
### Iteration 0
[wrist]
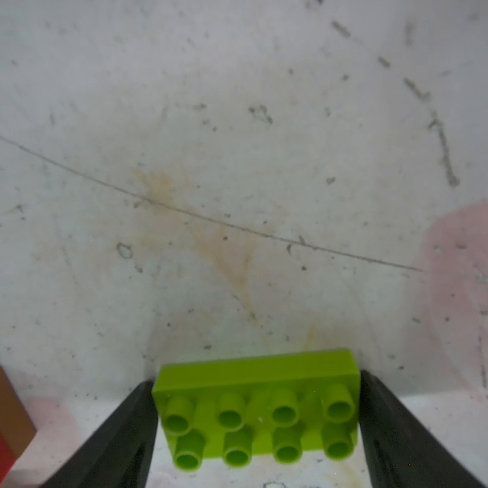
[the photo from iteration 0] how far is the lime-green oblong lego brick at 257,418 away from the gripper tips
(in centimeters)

About 0.7 centimetres.


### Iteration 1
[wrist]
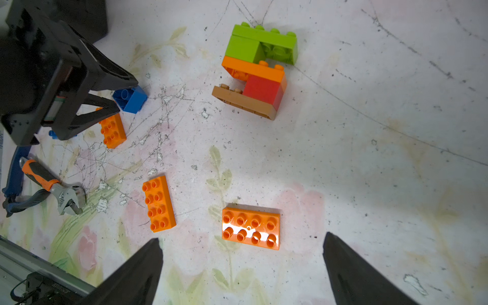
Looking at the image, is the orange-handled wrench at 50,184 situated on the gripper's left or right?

Left.


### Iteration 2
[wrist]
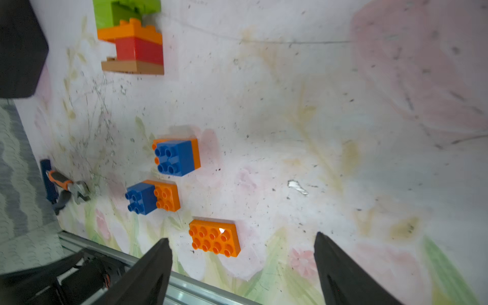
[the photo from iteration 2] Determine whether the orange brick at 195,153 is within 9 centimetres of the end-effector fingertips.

No.

